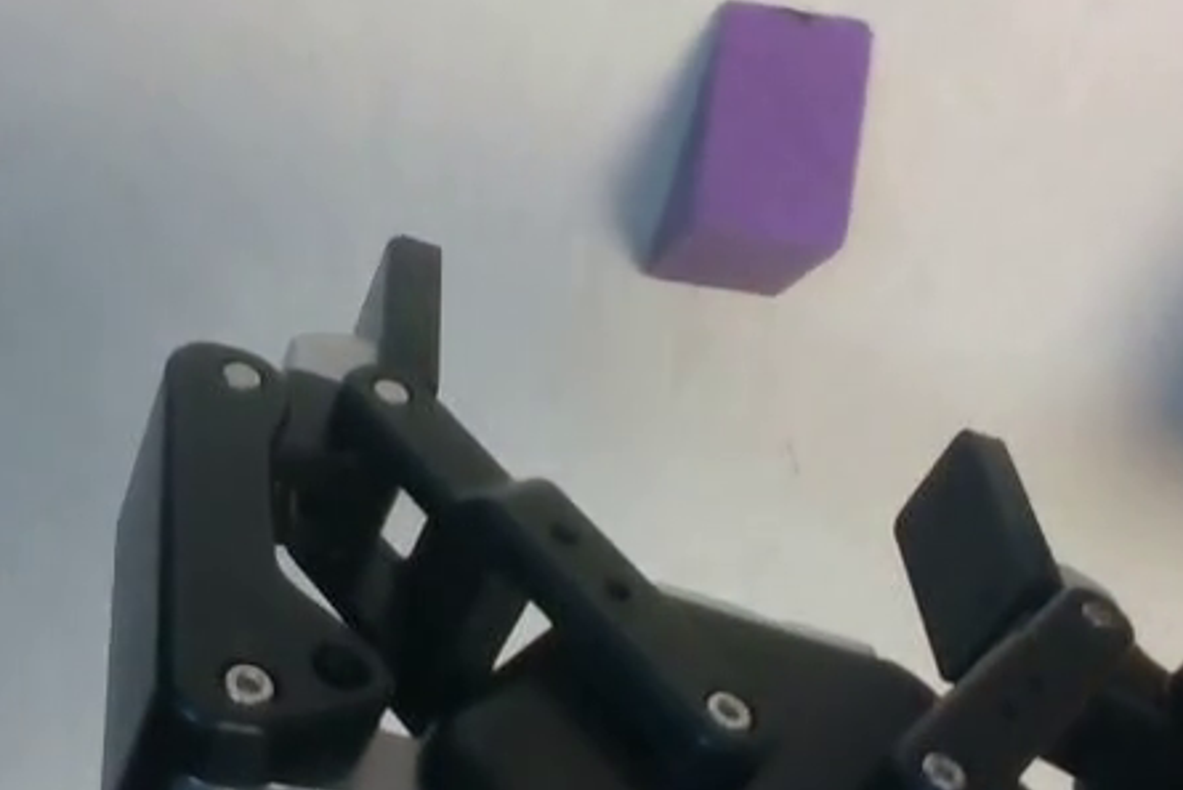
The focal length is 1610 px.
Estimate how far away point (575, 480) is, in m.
0.373
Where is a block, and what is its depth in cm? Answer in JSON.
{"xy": [758, 200], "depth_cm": 30.1}
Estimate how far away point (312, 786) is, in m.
0.143
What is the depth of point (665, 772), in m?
0.139
